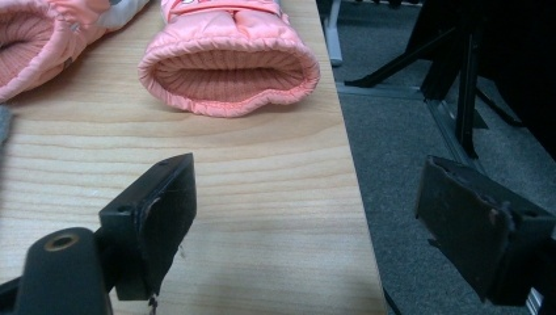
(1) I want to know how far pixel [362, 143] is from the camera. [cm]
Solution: I'd estimate 103.5 centimeters.
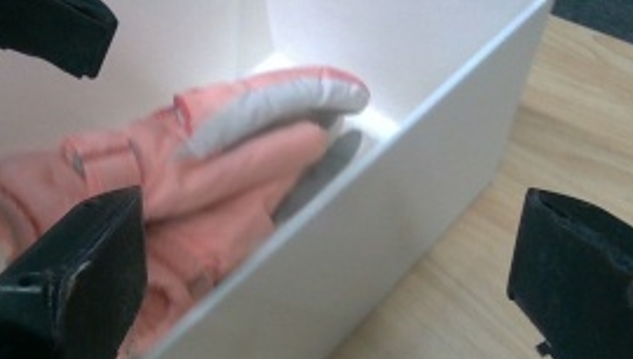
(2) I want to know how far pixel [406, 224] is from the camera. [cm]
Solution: I'd estimate 25.4 centimeters.
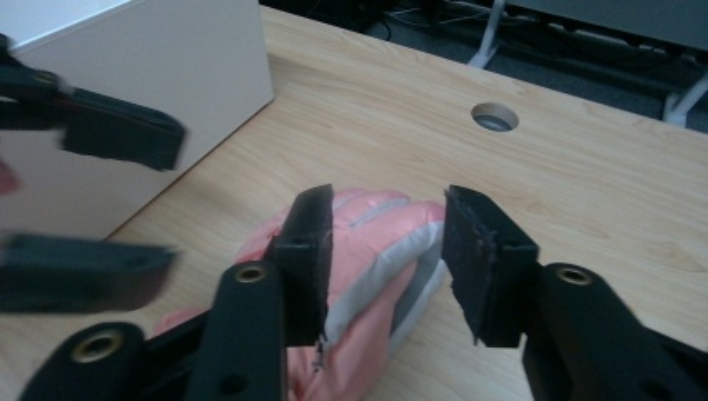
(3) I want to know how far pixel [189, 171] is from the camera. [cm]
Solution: I'd estimate 32.6 centimeters.
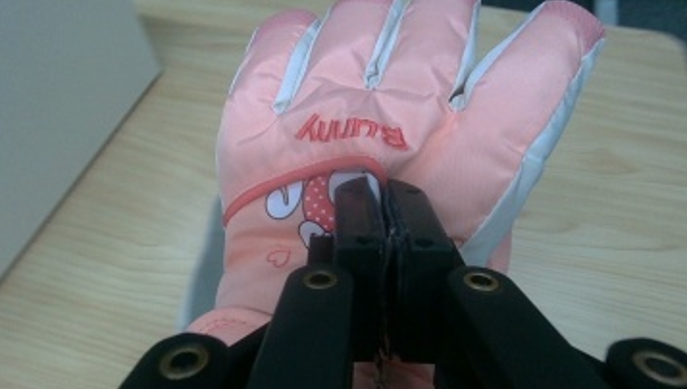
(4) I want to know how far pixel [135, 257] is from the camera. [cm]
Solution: I'd estimate 28.0 centimeters.
